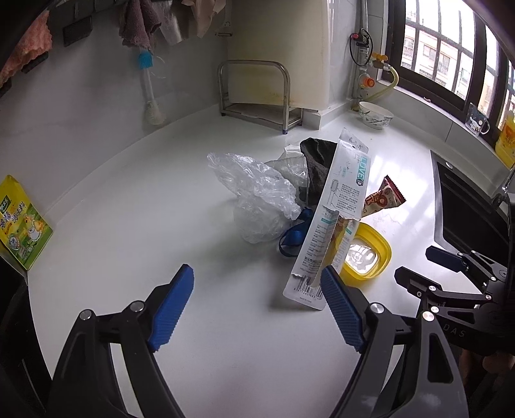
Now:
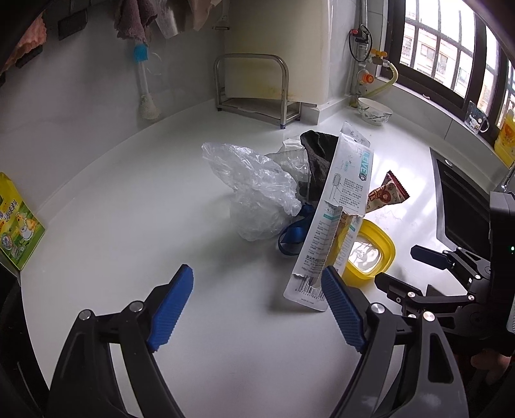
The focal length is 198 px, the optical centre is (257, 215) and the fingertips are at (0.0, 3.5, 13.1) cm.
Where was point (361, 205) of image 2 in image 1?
[358, 209]
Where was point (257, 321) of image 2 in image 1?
[258, 318]
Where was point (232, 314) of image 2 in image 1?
[234, 312]
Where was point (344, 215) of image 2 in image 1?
[341, 219]
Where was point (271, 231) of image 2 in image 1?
[272, 234]
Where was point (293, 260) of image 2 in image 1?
[292, 261]
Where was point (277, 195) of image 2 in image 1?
[277, 201]
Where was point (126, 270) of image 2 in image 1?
[132, 272]
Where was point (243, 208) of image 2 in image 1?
[245, 213]
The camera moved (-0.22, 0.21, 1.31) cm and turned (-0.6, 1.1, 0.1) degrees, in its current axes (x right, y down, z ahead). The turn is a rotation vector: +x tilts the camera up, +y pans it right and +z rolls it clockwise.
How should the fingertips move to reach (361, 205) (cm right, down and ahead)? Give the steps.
Same point in image 1: (358, 209)
Lens distortion: too large to triangulate
Depth by eye ≈ 19.1 cm
Right of the camera ≈ 11.2 cm
Down from the camera ≈ -1.1 cm
From the fingertips = (right, down, depth) - fingertips = (11.2, -1.1, 19.1) - (0.0, 3.5, 13.1) = (11.2, -4.6, 6.0) cm
Would closing now pinch that exact spot? no
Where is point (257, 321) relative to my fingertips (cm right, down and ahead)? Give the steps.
Same point in image 1: (258, 318)
Lens distortion: too large to triangulate
Depth by eye ≈ 16.8 cm
Right of the camera ≈ 0.0 cm
Down from the camera ≈ 10.0 cm
From the fingertips = (right, down, depth) - fingertips = (0.0, 10.0, 16.8) - (0.0, 3.5, 13.1) = (0.0, 6.5, 3.7) cm
Would closing now pinch that exact spot? no
